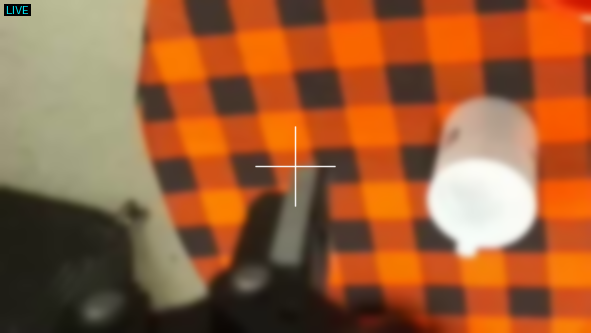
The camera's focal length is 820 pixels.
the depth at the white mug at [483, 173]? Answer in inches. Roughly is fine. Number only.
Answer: 24
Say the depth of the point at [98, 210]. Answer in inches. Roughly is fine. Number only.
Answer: 75
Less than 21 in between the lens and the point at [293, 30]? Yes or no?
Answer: No
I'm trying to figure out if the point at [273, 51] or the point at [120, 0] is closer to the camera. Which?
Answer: point at [273, 51]
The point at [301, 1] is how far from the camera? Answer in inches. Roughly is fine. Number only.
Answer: 27
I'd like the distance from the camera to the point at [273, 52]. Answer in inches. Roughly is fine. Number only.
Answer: 28
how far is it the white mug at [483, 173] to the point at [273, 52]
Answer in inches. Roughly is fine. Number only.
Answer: 9
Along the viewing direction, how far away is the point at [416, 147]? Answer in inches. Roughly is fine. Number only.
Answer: 29
